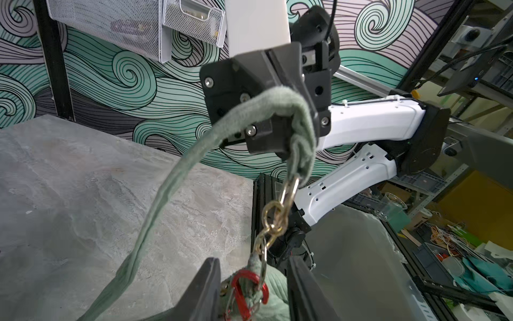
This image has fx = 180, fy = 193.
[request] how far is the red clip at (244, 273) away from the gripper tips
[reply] 0.024 m
